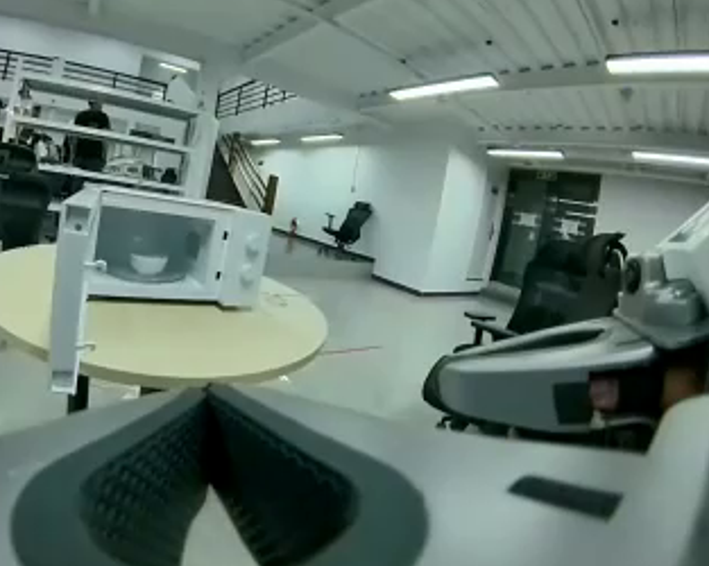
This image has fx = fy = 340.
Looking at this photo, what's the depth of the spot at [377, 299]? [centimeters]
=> 496.2
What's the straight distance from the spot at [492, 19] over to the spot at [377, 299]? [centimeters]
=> 350.3
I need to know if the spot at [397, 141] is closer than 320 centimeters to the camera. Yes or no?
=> No.
